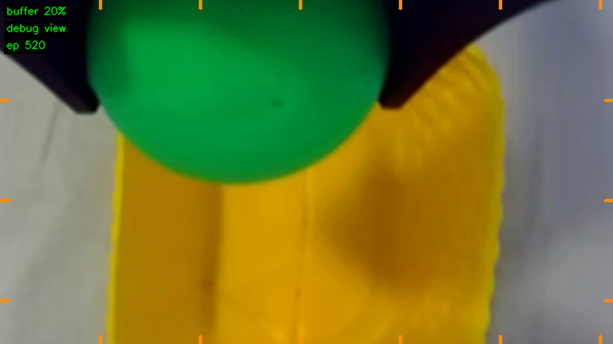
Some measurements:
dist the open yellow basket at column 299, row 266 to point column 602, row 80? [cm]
27.2 cm.
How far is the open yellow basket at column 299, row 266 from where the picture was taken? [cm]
36.8 cm.
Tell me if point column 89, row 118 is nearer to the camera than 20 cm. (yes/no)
No.
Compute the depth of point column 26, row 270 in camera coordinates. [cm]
36.6 cm.
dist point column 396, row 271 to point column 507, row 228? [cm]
9.2 cm.
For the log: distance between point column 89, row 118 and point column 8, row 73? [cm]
7.7 cm.
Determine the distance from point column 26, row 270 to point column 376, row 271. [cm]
24.7 cm.
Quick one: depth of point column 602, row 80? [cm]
39.1 cm.
